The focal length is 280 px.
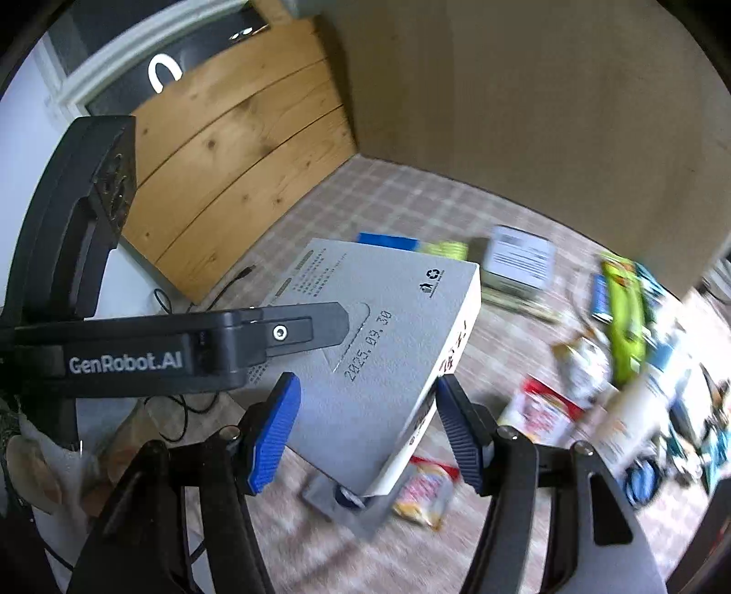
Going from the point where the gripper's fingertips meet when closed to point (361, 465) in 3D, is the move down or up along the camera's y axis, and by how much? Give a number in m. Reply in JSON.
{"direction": "down", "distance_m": 0.029}

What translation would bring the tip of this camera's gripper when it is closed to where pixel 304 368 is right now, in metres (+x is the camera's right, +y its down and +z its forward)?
(-0.031, -0.005, 0.004)

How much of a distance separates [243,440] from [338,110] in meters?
0.478

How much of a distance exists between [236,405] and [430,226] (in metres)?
0.301

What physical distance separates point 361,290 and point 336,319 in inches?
1.01

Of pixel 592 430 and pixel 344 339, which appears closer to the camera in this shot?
pixel 344 339

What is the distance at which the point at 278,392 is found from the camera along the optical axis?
0.328 feet

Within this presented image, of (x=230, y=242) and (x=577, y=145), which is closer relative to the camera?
(x=577, y=145)

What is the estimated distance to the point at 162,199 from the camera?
0.269 meters

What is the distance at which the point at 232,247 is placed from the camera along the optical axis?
1.201ft

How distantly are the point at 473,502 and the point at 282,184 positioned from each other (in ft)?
1.479

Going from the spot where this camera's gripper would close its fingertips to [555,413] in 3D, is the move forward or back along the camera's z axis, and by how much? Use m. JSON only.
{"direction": "forward", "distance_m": 0.052}

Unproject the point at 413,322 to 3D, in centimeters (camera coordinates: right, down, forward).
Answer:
(2.1, 0.8, 12.6)

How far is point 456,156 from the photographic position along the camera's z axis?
32.6cm

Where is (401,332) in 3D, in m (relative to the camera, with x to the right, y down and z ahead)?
(0.016, 0.012, 0.125)

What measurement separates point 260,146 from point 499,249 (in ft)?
1.110

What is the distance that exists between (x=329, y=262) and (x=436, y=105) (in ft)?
0.928

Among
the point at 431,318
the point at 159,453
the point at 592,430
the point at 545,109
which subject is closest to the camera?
the point at 159,453

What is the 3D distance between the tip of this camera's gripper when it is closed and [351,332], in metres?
0.025

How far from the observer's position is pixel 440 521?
0.567 feet

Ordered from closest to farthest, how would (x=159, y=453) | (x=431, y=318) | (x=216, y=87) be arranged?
1. (x=159, y=453)
2. (x=431, y=318)
3. (x=216, y=87)

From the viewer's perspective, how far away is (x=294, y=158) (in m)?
0.375

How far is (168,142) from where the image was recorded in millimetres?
243

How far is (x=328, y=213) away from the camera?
0.380 meters

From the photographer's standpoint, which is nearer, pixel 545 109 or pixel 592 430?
pixel 592 430

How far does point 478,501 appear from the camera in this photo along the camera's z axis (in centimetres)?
17.4

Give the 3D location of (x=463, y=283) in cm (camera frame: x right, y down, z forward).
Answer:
(4.7, -1.0, 13.0)
